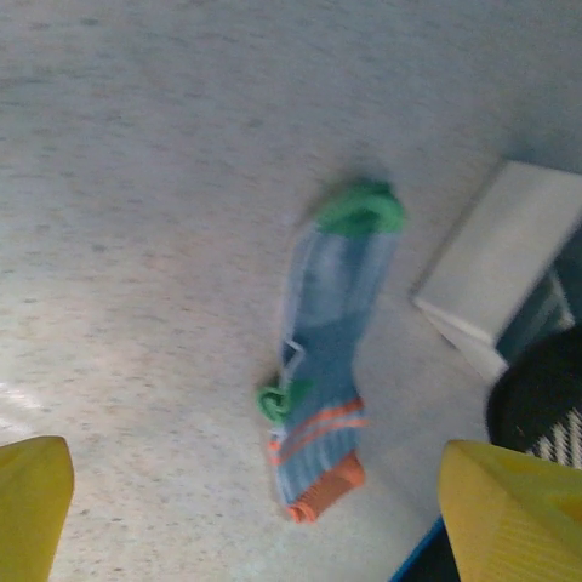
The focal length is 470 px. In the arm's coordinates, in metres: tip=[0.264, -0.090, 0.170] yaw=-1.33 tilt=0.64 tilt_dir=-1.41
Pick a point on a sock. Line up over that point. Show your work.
Sock: pixel (342, 255)
Spot straight below the gripper: (38, 222)
Error right in the image ≈ 0.178 m
Error up in the image ≈ -0.059 m
Image right, in the arm's axes = (cos(yaw), sin(yaw)) = (cos(-1.33), sin(-1.33)) = (0.238, -0.971)
Image up, in the arm's axes = (-sin(yaw), cos(yaw)) = (0.971, 0.238)
Move = error right × image right + error up × image up = 0.178 × (0.238, -0.971) + (-0.059) × (0.971, 0.238) = (-0.015, -0.187) m
New position = tip + move = (0.264, -0.090) + (-0.015, -0.187) = (0.249, -0.277) m
Length of the move = √((-0.015)² + (-0.187)²) = 0.188 m
Lined up to begin with (within 0.02 m)? 0.188 ≥ 0.02, so no
